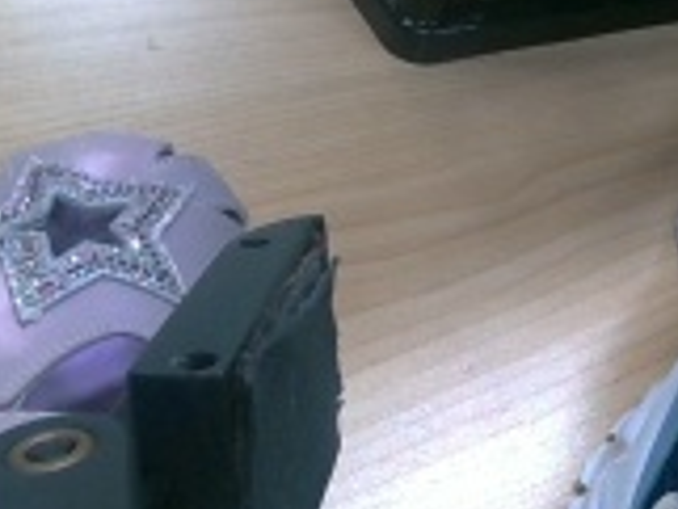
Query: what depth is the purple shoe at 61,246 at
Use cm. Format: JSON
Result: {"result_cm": 18.0}
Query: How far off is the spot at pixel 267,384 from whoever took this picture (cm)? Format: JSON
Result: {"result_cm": 8.4}
